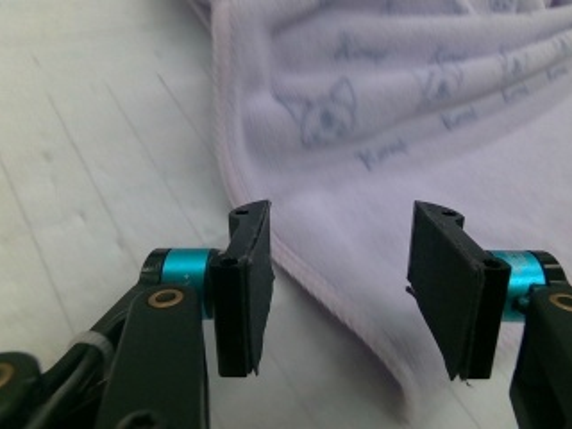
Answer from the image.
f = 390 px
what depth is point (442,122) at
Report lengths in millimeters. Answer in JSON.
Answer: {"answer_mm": 180}
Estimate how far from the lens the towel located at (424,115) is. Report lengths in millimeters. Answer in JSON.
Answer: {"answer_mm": 177}
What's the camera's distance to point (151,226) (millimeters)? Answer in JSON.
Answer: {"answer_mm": 119}
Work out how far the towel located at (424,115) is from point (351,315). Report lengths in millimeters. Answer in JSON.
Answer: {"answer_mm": 115}
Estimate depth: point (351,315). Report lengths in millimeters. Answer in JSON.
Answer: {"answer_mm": 102}
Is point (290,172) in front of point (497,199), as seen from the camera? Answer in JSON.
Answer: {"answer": true}
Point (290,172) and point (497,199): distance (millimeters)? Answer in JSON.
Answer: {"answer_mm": 97}
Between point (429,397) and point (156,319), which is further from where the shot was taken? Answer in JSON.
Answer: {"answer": "point (429,397)"}
